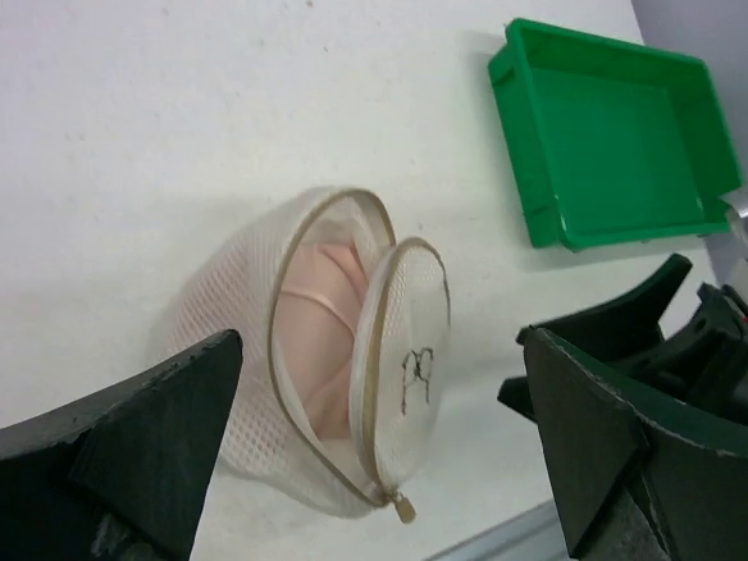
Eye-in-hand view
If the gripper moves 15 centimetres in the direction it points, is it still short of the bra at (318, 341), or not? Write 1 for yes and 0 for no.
0
